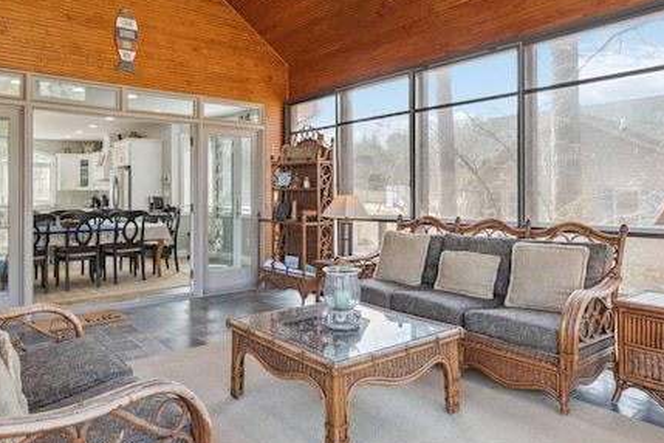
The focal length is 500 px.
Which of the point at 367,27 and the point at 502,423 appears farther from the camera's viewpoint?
the point at 367,27

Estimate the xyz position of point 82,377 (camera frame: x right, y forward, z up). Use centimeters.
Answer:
(-109, 208, -68)

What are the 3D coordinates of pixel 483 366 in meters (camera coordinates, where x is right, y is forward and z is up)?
(0.99, 3.42, -0.96)

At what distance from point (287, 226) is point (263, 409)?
3.76 metres

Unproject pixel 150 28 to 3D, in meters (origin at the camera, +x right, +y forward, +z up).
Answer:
(-2.11, 5.65, 2.24)

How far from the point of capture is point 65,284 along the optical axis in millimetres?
6273

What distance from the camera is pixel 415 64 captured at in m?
5.47

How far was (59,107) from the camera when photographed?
16.5 ft

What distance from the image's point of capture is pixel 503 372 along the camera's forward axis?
331 centimetres

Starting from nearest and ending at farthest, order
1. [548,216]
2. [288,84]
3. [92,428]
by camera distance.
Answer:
1. [92,428]
2. [548,216]
3. [288,84]

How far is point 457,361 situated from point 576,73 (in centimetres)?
279

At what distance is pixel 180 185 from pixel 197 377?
653cm

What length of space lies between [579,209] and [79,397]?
3.96 meters

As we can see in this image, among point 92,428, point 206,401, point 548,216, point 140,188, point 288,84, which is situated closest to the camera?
point 92,428

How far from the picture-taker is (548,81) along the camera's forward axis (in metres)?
4.53

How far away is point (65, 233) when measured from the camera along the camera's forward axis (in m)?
5.98

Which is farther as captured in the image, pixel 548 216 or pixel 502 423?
pixel 548 216

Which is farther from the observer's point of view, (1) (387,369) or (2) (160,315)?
(2) (160,315)

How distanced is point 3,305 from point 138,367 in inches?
89.0

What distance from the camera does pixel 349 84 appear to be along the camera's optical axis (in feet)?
20.3

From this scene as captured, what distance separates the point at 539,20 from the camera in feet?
14.8

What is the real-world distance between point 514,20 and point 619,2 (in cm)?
84

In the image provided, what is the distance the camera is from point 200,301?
5.90 meters
